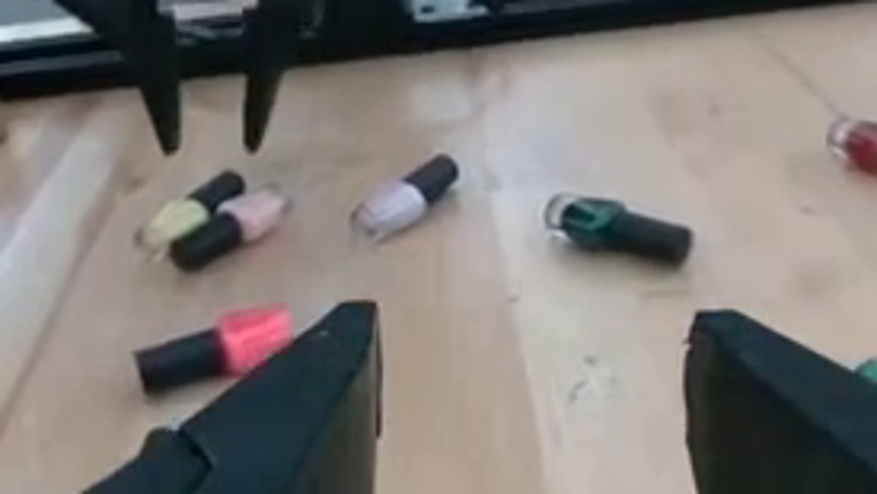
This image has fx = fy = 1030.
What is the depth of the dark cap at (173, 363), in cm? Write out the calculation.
True span ≈ 3.0 cm
Edges: (138, 374), (221, 350)
Apparent span = sqrt((221 - 138)^2 + (374 - 350)^2) = 86 px
Depth = focal length * true span / apparent span = 1030 * 3.0 / 86 = 35.9 cm
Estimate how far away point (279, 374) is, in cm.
8.6
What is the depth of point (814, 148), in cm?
49.5
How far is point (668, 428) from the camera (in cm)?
33.0
